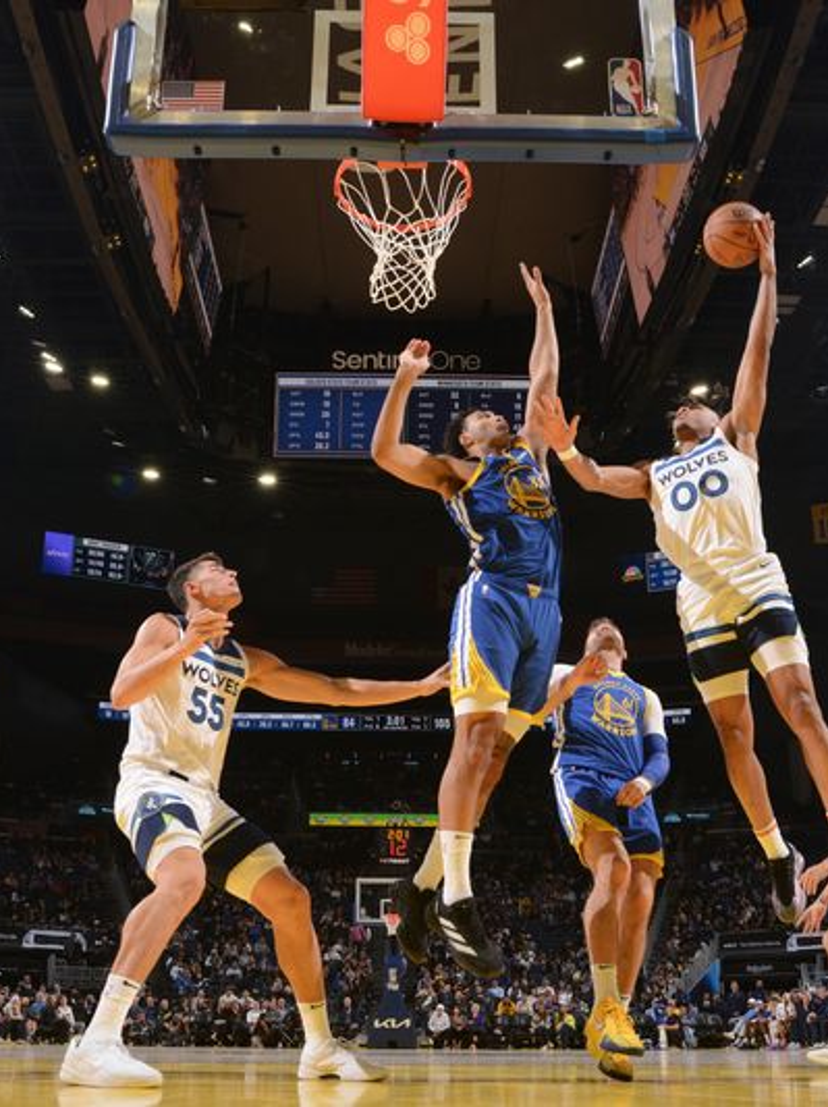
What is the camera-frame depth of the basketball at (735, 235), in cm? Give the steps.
Edges: (731, 201), (731, 270)
Real size parallel to the image plane ≈ 32.2 cm
Apparent size = 270 − 201 = 69 px
Focal length ≈ 1200 px
Depth = focal length × real size ÷ apparent size = 1200 × 32.2 ÷ 69 = 560.0 cm
